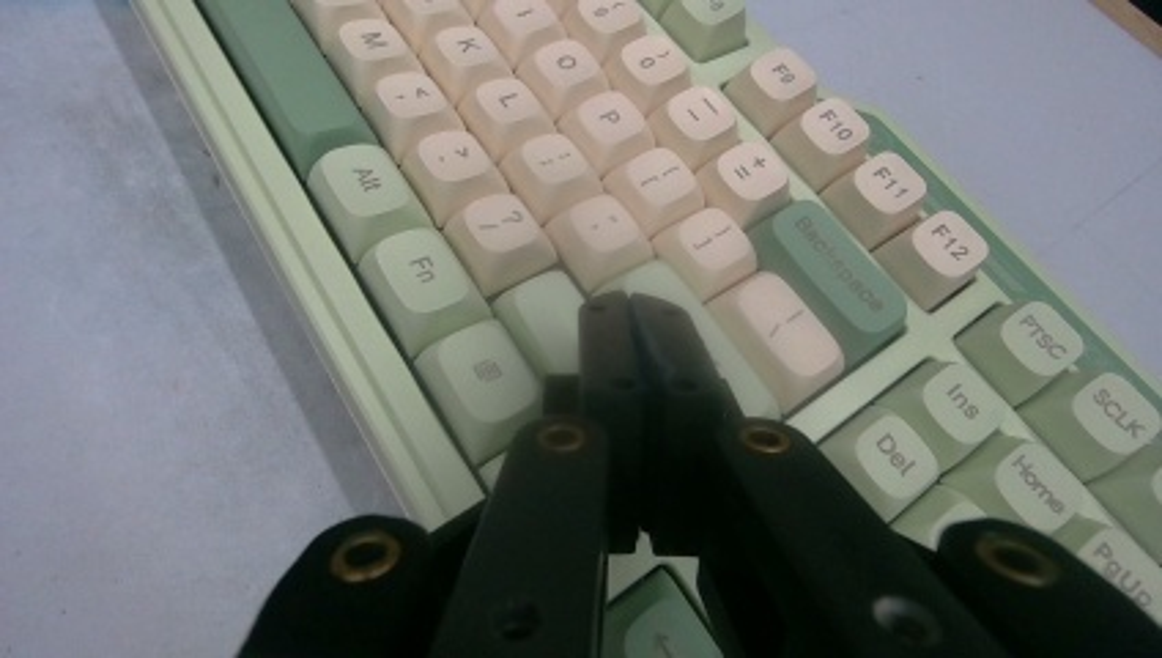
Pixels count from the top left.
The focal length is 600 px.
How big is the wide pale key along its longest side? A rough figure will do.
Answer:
1 inch
